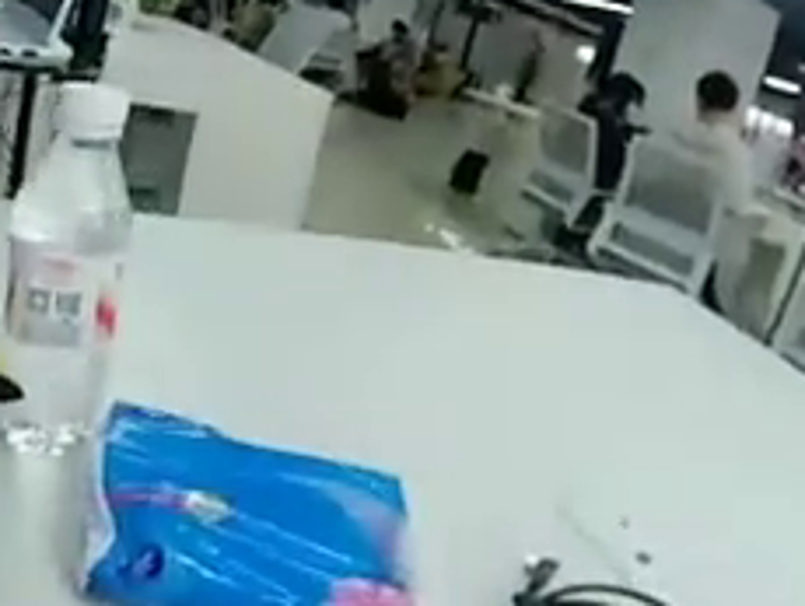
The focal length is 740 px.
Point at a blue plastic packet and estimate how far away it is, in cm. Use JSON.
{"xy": [222, 527], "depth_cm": 28.2}
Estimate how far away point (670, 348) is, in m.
0.777
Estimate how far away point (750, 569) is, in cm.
40.7
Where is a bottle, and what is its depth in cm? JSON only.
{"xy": [71, 208], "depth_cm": 29.8}
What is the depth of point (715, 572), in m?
0.397
